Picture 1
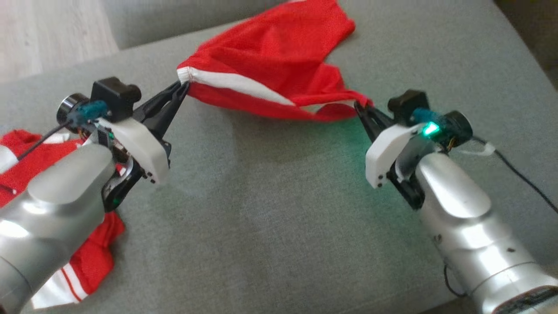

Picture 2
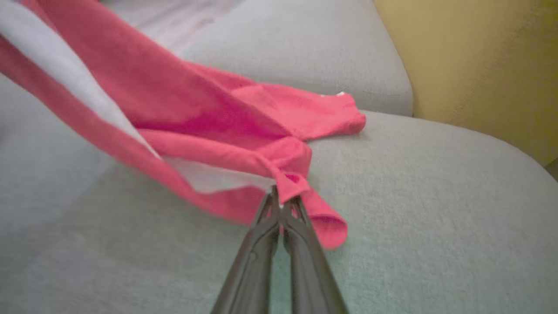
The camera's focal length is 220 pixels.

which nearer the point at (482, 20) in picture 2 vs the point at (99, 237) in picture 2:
point at (99, 237) in picture 2
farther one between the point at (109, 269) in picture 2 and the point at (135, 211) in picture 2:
point at (135, 211) in picture 2
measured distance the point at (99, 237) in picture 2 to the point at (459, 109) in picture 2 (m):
0.585
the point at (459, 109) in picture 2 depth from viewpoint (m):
0.416
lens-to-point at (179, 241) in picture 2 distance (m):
0.163
